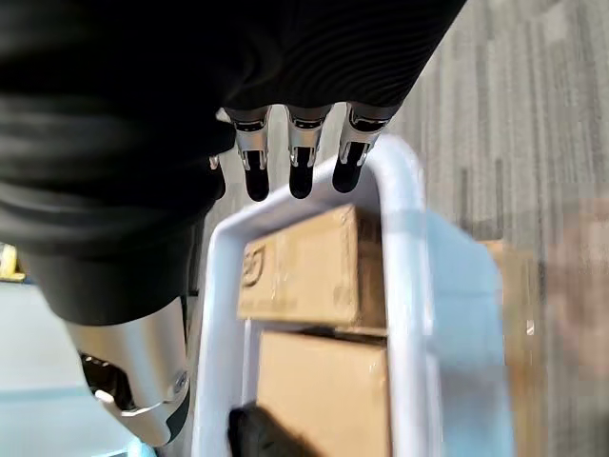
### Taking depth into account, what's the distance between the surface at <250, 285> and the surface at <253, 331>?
Roughly 7.9 cm.

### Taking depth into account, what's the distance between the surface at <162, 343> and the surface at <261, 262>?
Roughly 33.7 cm.

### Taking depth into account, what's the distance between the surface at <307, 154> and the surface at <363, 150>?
Roughly 2.9 cm.

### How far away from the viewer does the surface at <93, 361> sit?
Roughly 6.8 cm.

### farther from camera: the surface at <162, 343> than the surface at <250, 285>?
No.

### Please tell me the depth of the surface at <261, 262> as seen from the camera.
Roughly 40.6 cm.

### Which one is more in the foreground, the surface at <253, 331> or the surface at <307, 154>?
The surface at <307, 154>.

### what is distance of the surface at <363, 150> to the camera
Roughly 13.5 cm.

